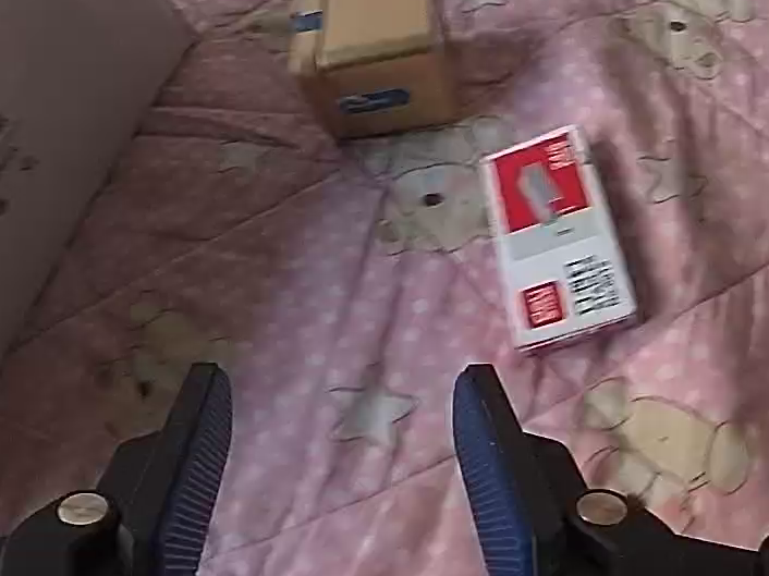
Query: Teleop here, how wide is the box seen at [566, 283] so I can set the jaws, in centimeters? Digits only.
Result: 4
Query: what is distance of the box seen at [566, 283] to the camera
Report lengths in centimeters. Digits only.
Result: 19
